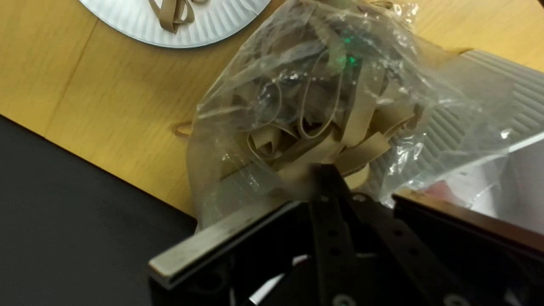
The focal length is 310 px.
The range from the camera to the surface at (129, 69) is 339 mm.
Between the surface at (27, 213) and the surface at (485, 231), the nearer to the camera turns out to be the surface at (485, 231).
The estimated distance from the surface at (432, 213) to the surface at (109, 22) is 321 mm.
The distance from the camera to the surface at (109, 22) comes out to 301 mm.
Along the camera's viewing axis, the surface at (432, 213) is 116 mm out.
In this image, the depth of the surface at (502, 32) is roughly 309 mm.
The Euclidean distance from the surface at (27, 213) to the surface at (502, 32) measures 553 mm.
